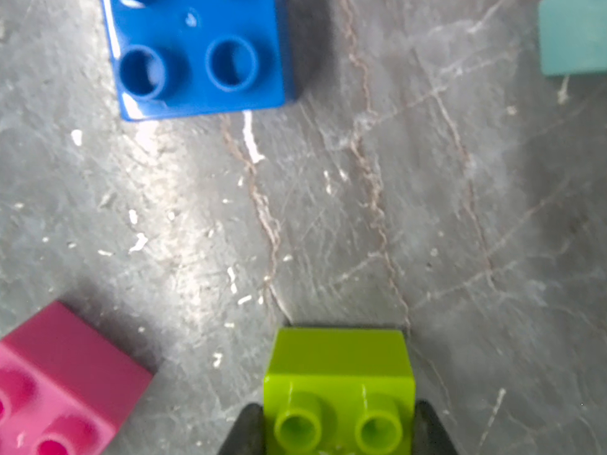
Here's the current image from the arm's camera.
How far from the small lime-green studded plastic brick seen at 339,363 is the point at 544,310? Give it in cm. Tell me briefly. Best guess: 5.5 centimeters.
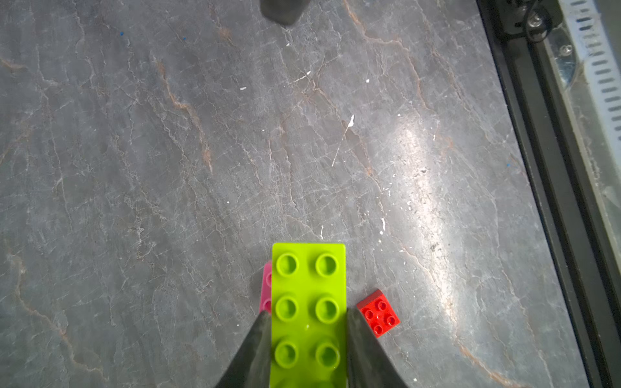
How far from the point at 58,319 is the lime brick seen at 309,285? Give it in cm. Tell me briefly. Best guess: 38.0 centimeters.
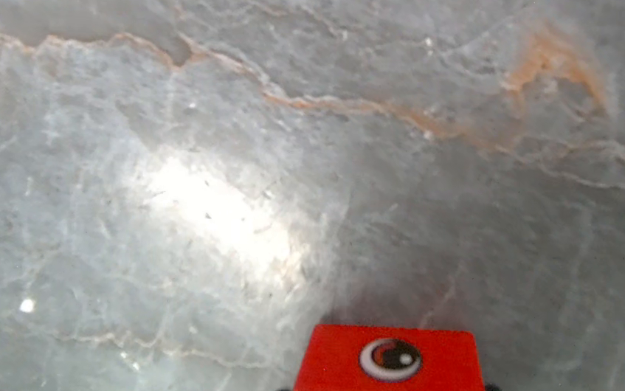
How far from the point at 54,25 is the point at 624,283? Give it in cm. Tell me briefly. Best guess: 11.8 centimeters.
